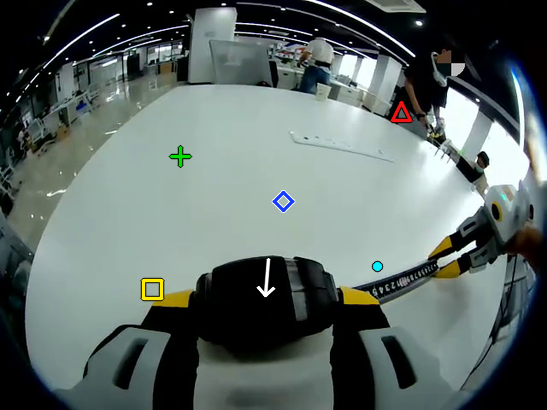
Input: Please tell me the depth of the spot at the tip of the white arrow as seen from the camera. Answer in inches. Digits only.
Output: 2.8
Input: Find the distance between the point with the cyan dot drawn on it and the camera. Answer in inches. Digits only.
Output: 7.0
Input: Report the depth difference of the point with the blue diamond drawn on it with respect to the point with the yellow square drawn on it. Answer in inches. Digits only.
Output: 3.9
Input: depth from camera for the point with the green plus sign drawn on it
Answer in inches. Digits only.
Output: 10.1
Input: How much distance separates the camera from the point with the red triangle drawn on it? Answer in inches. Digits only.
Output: 35.9
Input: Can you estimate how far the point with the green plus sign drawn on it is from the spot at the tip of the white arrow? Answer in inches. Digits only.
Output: 10.3
